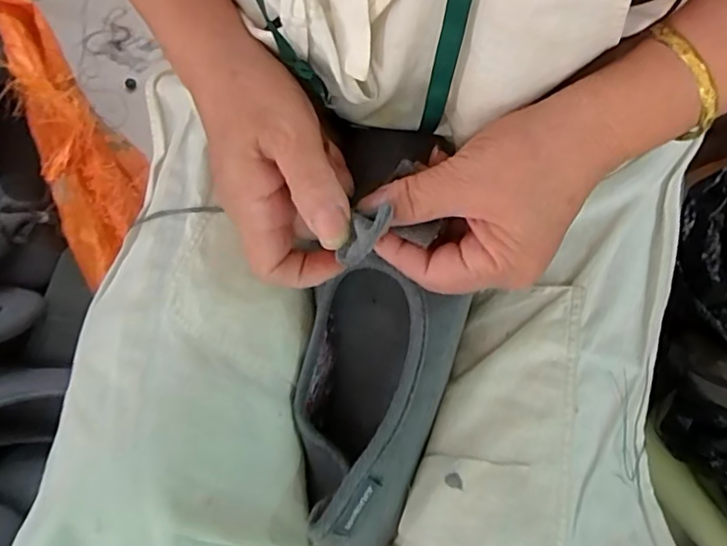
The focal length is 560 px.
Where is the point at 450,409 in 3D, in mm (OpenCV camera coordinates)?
(49, 75, 316)

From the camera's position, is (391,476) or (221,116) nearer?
(221,116)

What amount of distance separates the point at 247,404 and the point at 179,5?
20.5 cm

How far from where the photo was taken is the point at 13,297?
1.918ft

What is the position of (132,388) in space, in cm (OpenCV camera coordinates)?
(-11.8, 5.8, 30.7)

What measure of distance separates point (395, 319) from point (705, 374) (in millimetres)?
292

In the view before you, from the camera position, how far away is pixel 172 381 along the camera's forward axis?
30.4 cm

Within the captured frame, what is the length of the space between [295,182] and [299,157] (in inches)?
0.47

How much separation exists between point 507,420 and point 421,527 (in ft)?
0.23

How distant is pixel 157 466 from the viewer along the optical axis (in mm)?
292

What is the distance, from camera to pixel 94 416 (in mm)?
307

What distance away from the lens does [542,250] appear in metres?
0.24

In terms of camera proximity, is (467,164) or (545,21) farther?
(467,164)

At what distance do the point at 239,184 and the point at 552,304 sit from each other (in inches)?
7.27

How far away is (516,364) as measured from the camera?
0.31 meters

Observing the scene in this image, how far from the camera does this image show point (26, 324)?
1.950ft

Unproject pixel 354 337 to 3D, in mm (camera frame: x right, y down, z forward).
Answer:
(-5, 38, 349)

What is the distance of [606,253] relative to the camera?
1.072 feet

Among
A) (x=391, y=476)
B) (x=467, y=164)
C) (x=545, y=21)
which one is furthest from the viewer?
(x=391, y=476)

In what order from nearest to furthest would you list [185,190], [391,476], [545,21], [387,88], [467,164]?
[545,21] → [467,164] → [387,88] → [391,476] → [185,190]

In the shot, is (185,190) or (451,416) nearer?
(451,416)

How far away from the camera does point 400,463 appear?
0.996 ft

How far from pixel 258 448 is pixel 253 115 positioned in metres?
0.17
